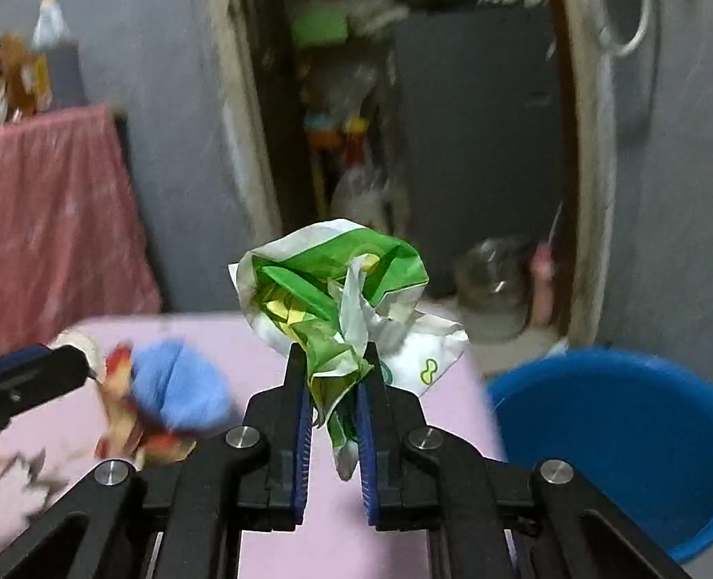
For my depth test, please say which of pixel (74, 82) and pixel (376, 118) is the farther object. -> pixel (376, 118)
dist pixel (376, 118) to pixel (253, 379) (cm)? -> 151.6 cm
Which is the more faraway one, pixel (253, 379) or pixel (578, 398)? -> pixel (578, 398)
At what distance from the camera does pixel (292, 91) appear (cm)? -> 142.9 cm
